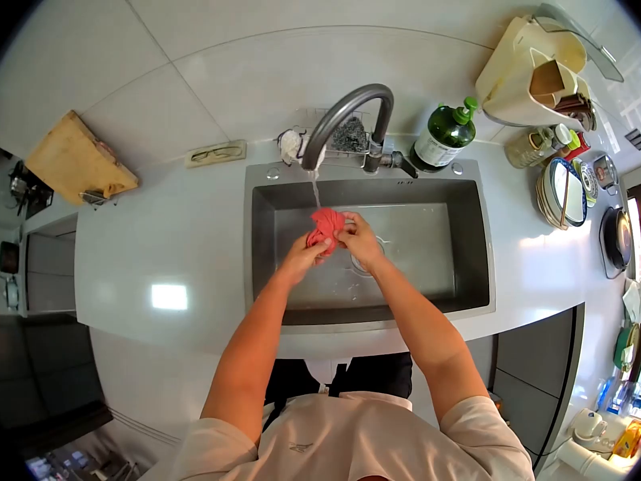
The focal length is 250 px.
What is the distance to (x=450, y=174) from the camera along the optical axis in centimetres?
60.0

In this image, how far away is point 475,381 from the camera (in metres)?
0.272

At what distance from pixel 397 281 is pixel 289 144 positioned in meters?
0.355

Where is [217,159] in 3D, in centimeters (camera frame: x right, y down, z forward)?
(-28.9, -22.6, 61.7)

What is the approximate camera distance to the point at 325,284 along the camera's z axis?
0.776 metres

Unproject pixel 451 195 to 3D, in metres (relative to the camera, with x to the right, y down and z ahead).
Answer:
(0.426, -0.149, 0.710)

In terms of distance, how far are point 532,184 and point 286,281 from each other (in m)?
0.816

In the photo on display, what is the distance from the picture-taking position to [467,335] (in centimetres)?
112.4

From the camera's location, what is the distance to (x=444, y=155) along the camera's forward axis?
491 millimetres

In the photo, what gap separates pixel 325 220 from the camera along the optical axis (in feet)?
1.844

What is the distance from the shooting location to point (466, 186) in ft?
2.054

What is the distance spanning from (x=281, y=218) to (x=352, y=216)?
326 mm

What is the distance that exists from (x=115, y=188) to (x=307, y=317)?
0.764m

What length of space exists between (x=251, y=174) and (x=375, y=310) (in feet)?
1.801

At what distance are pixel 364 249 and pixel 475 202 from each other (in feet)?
1.252

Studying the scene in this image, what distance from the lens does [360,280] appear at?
0.773 metres

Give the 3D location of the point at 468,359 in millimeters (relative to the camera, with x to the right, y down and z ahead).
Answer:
(236, 192, 309)

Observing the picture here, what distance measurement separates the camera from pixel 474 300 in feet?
1.860
